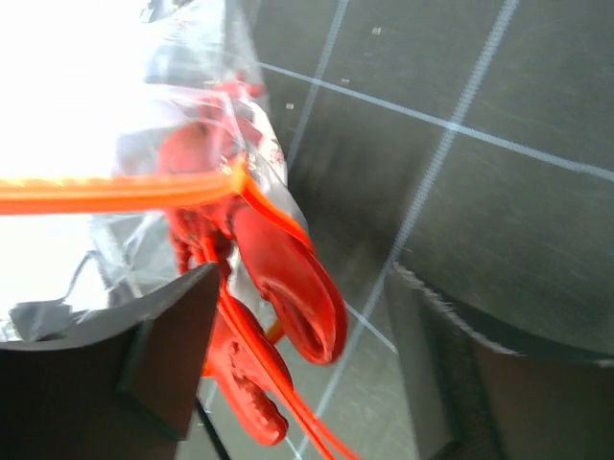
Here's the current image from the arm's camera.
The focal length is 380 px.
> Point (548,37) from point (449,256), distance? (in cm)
About 9.4 cm.
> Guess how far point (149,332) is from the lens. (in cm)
The camera is 8.6 cm from point (149,332).
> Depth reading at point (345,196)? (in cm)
It's roughly 21.6 cm from the lens.
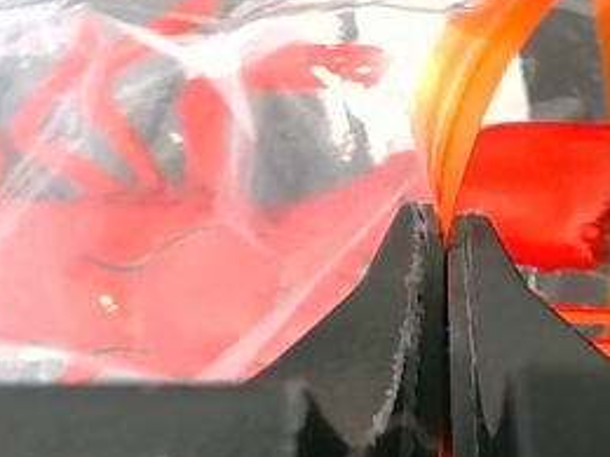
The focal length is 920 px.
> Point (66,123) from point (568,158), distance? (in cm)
About 17.6 cm.
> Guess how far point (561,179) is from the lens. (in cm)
The camera is 18.9 cm from point (561,179).
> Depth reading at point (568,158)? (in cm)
It's roughly 18.9 cm from the lens.
